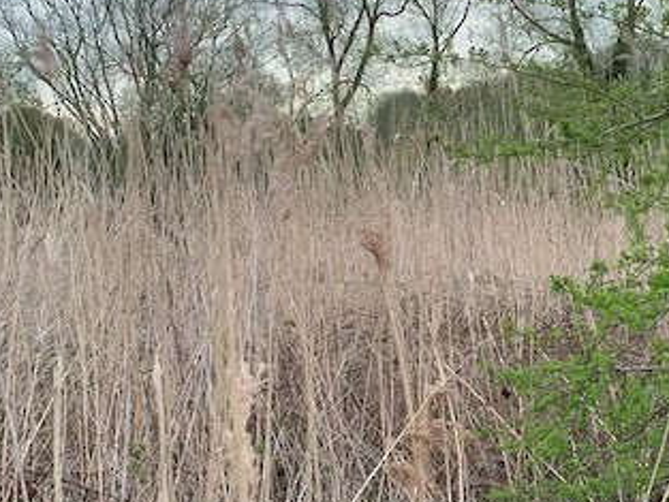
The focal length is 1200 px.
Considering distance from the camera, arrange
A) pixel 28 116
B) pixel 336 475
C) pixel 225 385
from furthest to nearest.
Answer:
pixel 28 116 → pixel 336 475 → pixel 225 385

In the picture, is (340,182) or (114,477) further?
(340,182)

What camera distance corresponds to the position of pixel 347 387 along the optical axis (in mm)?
3346

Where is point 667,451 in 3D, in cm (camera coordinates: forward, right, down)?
(231, 66, 40)

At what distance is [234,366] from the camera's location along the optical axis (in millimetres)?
996

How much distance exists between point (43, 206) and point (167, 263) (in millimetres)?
683

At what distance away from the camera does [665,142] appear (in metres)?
2.54

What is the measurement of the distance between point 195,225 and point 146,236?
24 centimetres

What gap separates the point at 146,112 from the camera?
2880 mm

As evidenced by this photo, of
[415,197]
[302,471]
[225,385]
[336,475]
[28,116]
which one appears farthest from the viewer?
[415,197]

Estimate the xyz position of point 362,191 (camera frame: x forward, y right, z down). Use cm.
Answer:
(388, 9, -19)

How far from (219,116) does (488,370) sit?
1.40m

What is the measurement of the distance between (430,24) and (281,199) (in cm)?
1376

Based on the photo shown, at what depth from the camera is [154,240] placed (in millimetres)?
3247

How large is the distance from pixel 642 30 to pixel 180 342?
157 centimetres

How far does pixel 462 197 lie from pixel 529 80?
156cm

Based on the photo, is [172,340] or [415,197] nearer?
[172,340]

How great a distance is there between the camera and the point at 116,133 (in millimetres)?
3189

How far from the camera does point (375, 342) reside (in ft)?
9.74

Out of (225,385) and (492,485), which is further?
(492,485)

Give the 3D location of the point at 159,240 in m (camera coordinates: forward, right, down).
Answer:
(3.37, -0.48, -0.03)

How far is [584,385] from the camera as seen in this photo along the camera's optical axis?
201cm

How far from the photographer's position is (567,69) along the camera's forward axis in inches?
102
